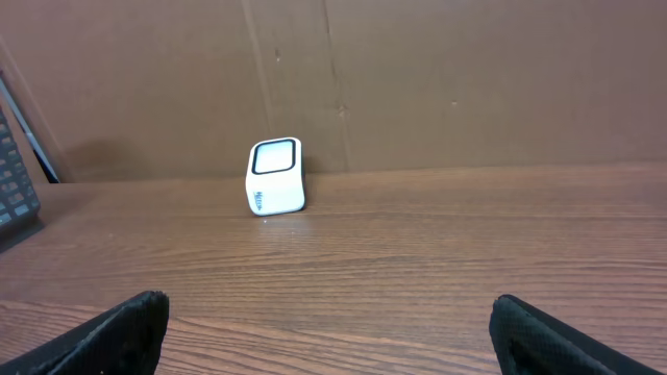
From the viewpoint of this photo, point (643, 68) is 46.3 centimeters away.
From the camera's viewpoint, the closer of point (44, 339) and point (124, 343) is point (124, 343).
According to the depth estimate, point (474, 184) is 53.0 centimeters from the camera.
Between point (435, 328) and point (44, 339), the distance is 41.6 centimeters.
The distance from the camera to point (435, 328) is 30.3 centimeters.
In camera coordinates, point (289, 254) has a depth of 44.0 centimeters.
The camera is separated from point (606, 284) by 31.6 centimeters.
